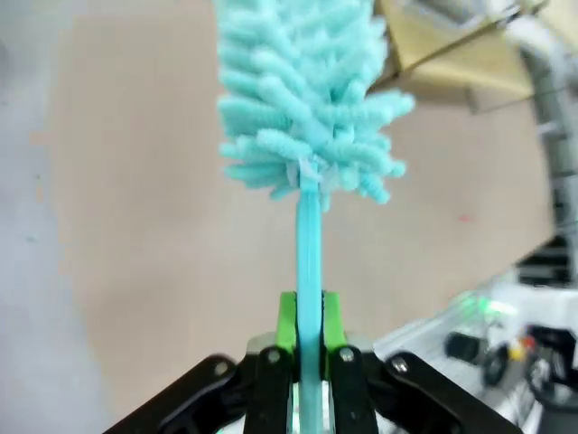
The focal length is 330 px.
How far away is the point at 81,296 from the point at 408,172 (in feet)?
1.77

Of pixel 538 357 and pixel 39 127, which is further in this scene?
pixel 538 357

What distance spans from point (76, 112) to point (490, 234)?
812mm

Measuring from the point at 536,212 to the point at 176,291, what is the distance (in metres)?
0.95

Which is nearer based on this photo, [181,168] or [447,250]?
[181,168]

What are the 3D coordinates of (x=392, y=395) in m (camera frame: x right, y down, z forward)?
(0.033, 0.056, 0.092)

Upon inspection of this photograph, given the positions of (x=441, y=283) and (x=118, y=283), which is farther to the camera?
(x=441, y=283)

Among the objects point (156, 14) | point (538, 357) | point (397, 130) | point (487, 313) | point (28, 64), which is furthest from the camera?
point (538, 357)

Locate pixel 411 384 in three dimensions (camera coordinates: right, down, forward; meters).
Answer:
(0.038, 0.050, 0.088)

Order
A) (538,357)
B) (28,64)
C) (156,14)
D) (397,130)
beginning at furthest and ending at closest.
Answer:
1. (538,357)
2. (397,130)
3. (156,14)
4. (28,64)

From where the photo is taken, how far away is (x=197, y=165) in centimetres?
40.6

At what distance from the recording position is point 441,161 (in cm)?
58.6

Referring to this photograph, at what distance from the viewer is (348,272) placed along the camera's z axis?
0.49 metres

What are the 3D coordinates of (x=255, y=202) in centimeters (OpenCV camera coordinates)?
(-4.6, -2.5, 43.5)

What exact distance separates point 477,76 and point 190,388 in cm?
52.8

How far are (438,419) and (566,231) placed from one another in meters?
2.03

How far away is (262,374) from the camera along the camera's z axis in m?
0.10

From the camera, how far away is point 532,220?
2.467ft

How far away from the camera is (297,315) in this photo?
0.402ft

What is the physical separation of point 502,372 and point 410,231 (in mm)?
824

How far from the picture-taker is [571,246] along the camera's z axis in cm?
137.1

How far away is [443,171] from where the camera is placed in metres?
0.59

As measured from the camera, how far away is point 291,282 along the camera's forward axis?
45.2 centimetres
